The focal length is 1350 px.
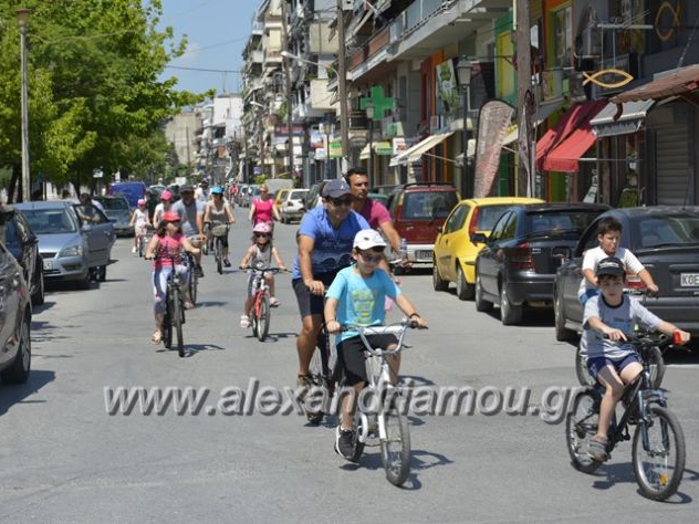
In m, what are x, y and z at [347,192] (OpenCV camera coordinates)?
(-0.01, -0.47, 9.28)

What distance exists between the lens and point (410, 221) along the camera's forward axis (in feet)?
86.7

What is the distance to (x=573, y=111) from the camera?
30117 millimetres

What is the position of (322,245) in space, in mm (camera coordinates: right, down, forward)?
(-194, -115, 9663)

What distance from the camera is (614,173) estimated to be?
29172mm

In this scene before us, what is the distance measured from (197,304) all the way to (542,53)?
54.3ft

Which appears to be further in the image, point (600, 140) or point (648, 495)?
point (600, 140)

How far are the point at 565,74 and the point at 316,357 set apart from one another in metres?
22.8

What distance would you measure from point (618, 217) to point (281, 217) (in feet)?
160

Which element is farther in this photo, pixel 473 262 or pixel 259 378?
pixel 473 262

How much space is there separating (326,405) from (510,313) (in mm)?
7421

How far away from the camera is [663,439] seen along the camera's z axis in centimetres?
709

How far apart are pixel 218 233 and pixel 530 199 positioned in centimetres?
661

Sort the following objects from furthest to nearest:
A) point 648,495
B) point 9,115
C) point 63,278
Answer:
point 9,115 > point 63,278 > point 648,495

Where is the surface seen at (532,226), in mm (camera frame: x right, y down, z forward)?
(2343, -460, 17338)

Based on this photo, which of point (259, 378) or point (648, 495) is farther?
point (259, 378)

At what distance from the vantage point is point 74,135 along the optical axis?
45560mm

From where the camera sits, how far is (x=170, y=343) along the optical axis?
14.5m

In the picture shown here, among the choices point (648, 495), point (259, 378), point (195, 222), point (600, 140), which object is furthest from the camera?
point (600, 140)

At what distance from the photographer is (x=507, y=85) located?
37893 millimetres

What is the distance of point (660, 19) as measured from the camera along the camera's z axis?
25439mm

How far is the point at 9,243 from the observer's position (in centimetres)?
2015

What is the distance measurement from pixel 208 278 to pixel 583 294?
59.8ft
